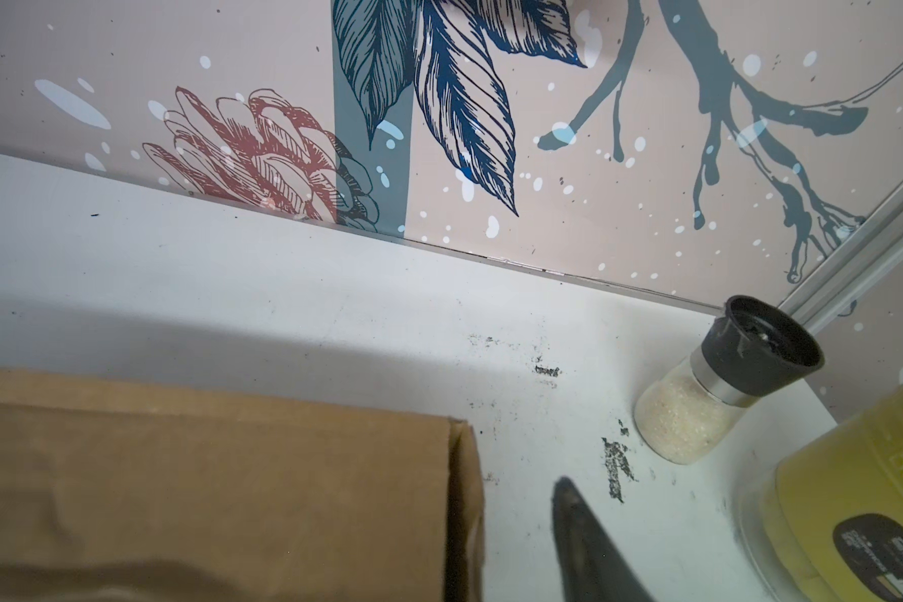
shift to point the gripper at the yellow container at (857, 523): right 8.2 inches / down 4.0 inches
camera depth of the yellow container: 7.4 inches
